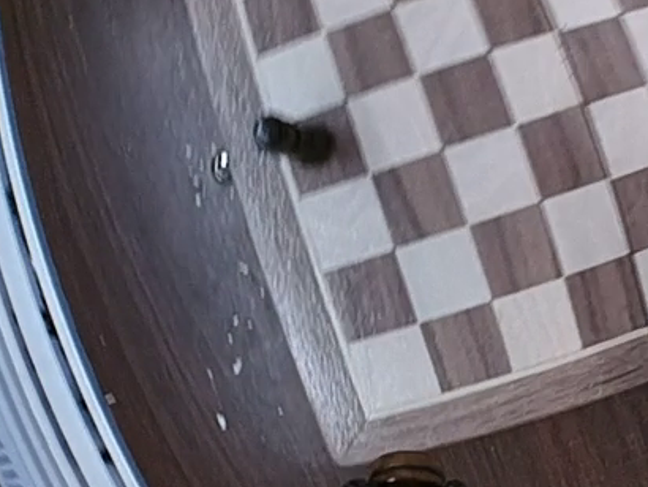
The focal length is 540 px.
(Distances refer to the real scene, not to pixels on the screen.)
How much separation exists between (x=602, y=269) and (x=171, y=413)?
0.218 m

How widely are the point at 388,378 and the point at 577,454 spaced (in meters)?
0.102

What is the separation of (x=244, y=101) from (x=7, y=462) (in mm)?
288

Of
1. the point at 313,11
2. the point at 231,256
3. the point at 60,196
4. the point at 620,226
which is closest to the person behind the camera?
the point at 620,226

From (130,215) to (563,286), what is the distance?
0.205 meters

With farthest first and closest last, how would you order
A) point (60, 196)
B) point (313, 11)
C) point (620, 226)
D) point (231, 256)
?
point (60, 196) > point (231, 256) > point (313, 11) > point (620, 226)

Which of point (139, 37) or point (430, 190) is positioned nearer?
point (430, 190)

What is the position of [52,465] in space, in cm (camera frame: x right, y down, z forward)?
(-17.3, 13.9, 29.1)

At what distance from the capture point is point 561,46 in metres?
0.182

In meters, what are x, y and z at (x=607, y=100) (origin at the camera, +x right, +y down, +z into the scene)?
(0.108, -0.055, 0.180)

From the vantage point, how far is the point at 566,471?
22.0cm

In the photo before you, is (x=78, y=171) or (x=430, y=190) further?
(x=78, y=171)

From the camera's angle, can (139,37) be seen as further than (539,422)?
Yes

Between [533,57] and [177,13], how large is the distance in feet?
0.566

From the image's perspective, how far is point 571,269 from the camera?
0.189m

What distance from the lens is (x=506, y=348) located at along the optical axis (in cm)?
19.8

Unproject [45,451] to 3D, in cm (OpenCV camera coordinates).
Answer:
(-17.7, 13.0, 29.1)

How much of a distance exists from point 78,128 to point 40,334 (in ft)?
0.392

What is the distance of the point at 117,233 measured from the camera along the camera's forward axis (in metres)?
0.265

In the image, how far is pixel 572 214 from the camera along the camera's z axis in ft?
0.615

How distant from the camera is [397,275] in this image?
206 mm

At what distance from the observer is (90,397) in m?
0.279

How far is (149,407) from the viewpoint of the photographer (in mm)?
270
